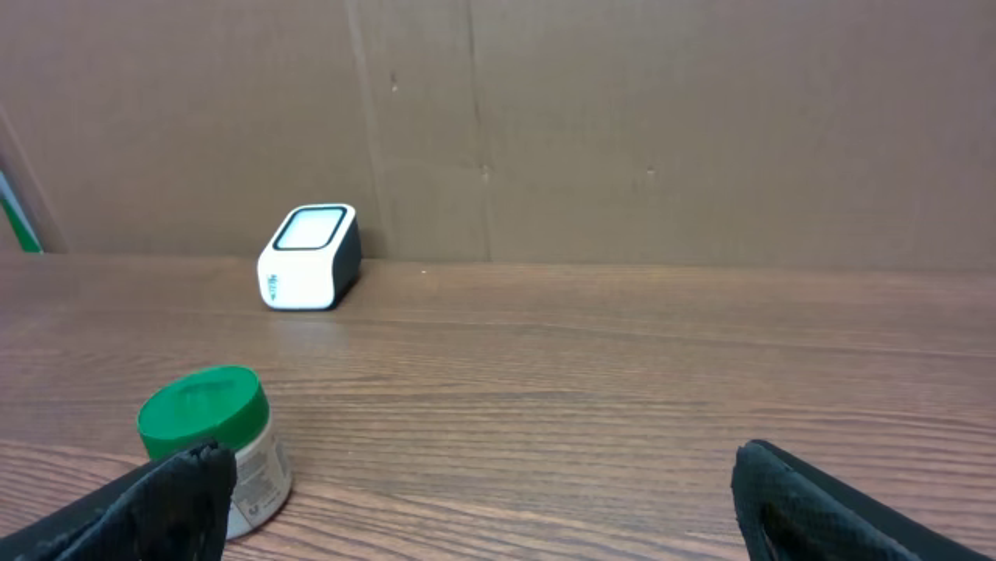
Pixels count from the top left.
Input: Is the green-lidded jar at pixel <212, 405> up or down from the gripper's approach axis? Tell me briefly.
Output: Move the gripper down.
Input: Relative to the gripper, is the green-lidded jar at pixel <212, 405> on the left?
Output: yes
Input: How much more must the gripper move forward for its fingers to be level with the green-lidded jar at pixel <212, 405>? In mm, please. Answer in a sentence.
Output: Ignoring sideways offset, the green-lidded jar at pixel <212, 405> is ahead of the fingertips along the approach axis by 157 millimeters.
